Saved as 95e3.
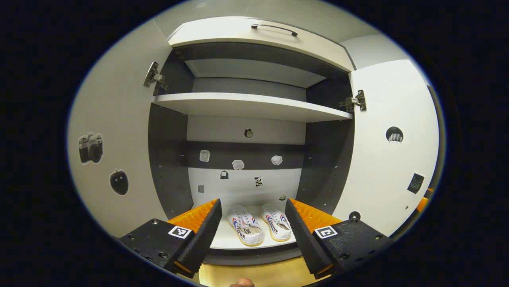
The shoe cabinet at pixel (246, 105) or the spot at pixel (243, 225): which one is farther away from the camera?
The spot at pixel (243, 225)
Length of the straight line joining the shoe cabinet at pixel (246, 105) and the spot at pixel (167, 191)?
318 millimetres
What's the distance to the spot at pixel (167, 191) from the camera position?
259 millimetres
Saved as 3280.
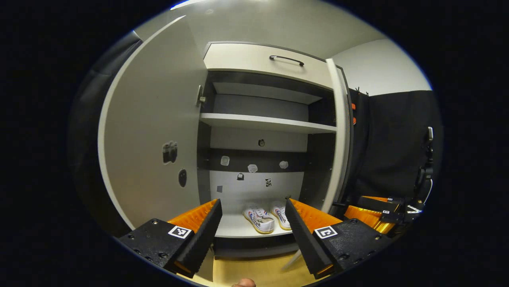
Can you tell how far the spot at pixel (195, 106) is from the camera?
256 millimetres
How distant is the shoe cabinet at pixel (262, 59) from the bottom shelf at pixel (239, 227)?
672 millimetres
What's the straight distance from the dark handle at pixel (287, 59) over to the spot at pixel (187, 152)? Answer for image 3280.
422 millimetres
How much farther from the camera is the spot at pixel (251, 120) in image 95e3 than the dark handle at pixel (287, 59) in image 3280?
158 millimetres
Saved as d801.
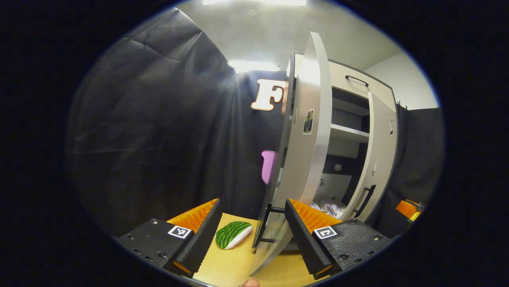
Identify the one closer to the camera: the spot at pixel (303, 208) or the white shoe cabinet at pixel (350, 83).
The spot at pixel (303, 208)
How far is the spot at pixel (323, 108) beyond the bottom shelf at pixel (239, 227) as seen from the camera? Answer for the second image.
85 millimetres
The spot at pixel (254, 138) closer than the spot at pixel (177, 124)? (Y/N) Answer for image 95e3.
N
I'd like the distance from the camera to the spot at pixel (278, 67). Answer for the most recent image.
991 millimetres
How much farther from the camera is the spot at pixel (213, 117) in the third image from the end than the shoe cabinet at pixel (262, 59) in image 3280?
142 millimetres
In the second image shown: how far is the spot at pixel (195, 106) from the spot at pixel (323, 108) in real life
498 millimetres
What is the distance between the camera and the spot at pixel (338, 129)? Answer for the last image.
370 millimetres
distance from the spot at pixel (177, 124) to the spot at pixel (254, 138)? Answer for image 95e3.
283 millimetres
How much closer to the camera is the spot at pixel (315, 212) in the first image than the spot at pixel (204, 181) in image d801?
683 millimetres
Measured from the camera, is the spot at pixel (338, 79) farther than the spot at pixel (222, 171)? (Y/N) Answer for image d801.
N
